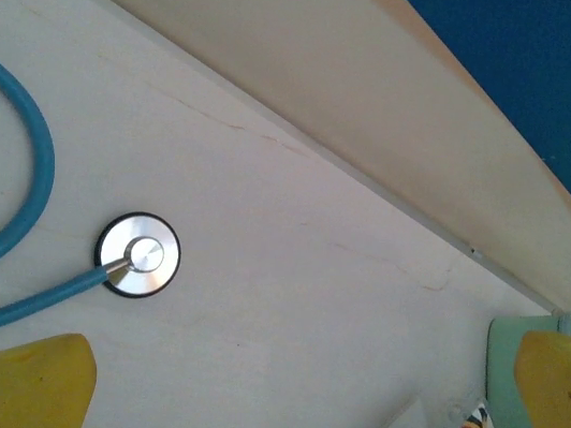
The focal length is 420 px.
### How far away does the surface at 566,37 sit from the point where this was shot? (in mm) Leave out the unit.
256

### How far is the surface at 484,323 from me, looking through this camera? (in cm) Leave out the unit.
50.5

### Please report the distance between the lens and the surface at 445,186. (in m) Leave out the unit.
0.438

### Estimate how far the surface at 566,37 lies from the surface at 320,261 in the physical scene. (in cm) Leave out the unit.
22.5

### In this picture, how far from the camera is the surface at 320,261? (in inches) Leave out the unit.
13.1

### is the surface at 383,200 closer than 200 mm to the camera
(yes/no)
No.

